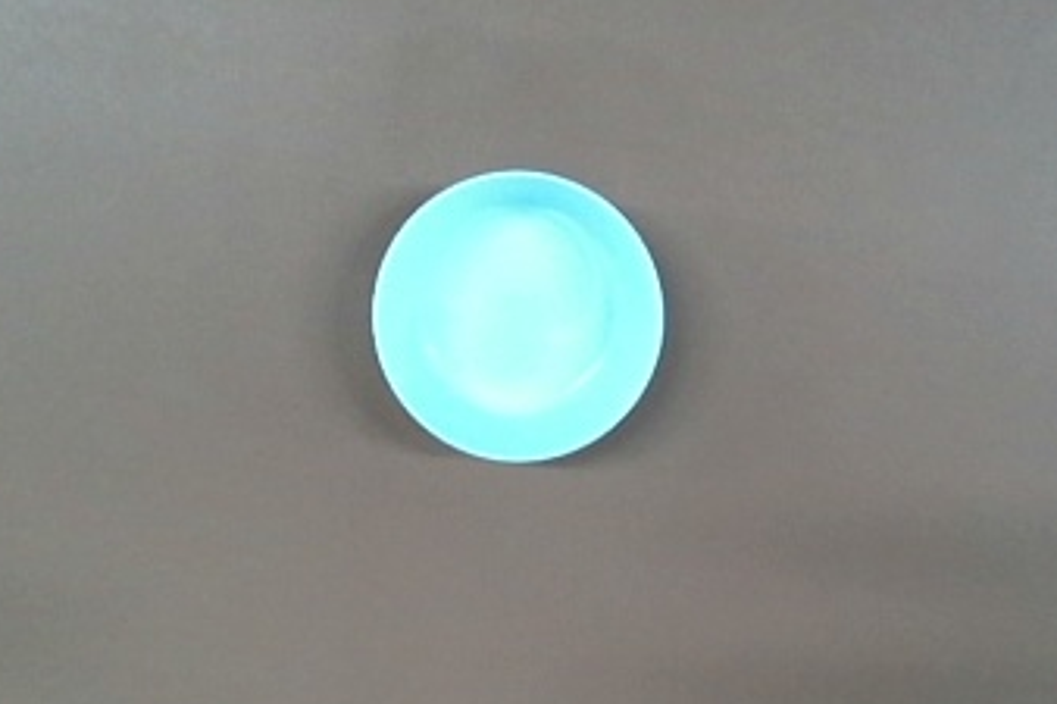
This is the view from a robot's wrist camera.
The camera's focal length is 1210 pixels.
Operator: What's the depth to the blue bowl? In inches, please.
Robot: roughly 20.7 inches
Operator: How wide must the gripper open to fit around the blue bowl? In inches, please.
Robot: roughly 4.7 inches
